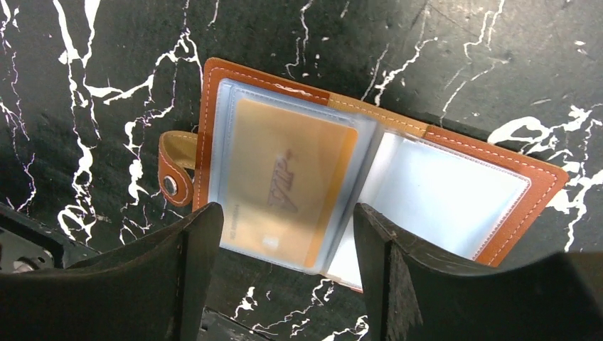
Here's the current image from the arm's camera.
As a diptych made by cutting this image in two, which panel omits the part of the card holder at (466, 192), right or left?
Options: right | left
left
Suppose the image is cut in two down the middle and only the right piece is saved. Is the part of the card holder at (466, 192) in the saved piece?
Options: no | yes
yes
